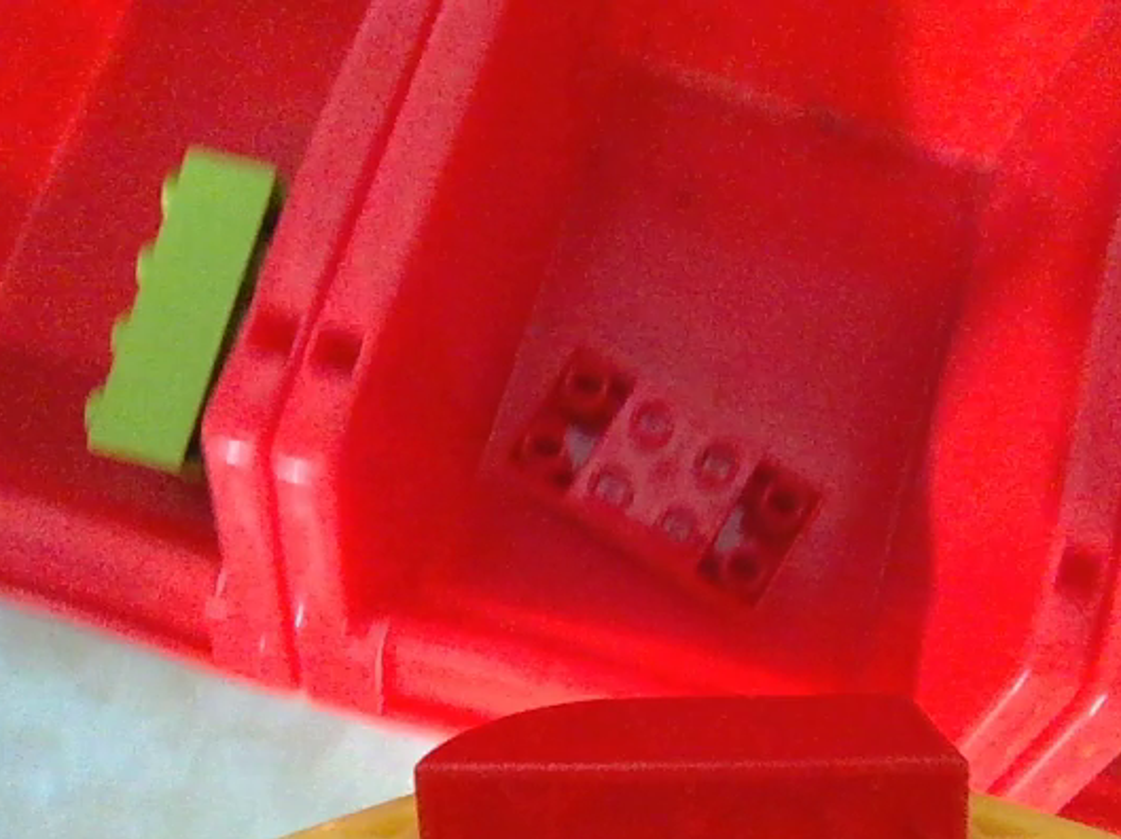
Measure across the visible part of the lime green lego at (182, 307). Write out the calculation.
Actual span ≈ 6.6 cm
Edge pixels: (134, 462), (231, 155)
Span in pixels = √((231 - 134)² + (462 - 155)²) = 322 px
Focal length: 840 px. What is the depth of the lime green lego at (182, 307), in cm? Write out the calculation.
Distance from the camera = focal length × actual span / span in pixels = 840 × 6.6 / 322 = 17.2 cm
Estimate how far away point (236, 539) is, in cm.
13.0
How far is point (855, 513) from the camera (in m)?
0.196
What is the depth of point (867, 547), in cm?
19.4
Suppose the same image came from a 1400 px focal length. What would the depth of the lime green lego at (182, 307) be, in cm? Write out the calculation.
Distance from the camera = focal length × actual span / span in pixels = 1400 × 6.6 / 322 = 28.7 cm
